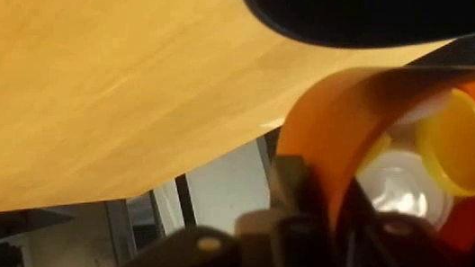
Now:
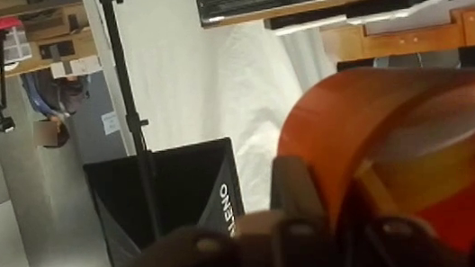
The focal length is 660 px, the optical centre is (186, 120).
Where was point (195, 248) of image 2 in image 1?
on the gripper
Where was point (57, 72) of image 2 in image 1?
out of view
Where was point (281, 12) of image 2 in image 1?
hidden
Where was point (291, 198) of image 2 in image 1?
on the gripper
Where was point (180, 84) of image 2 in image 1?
out of view
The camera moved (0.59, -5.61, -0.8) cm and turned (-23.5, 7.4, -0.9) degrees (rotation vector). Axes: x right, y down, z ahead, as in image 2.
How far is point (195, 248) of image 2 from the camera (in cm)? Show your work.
Same point in image 1: it moves with the camera, so can't triangulate
Depth ≈ 11.8 cm
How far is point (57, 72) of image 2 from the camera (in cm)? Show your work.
Same point in image 1: out of view, so can't triangulate
Depth ≈ 278.3 cm
